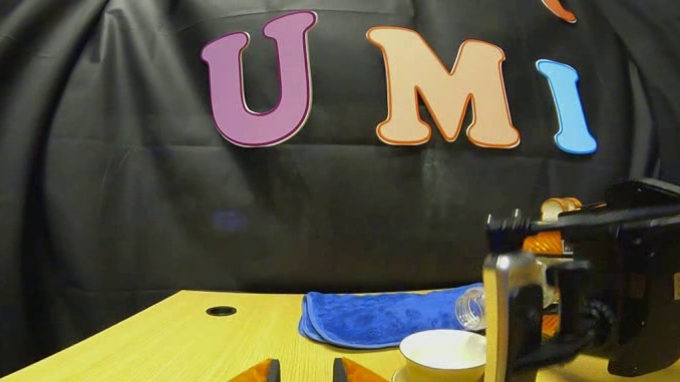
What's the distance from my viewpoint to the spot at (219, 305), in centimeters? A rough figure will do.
53 cm.
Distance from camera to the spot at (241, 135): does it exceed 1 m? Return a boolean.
False
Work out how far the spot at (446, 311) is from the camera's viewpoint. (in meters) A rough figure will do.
0.40 m.
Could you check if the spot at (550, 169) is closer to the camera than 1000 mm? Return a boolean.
True
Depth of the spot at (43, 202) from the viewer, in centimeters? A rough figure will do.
45 cm.
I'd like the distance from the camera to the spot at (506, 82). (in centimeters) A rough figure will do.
68 cm.
